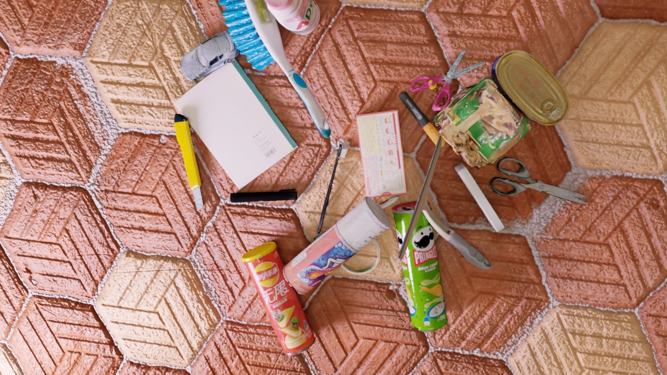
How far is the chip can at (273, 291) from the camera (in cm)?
93.8
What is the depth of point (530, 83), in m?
0.790
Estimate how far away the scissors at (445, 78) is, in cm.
82.1
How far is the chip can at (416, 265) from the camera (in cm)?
88.9
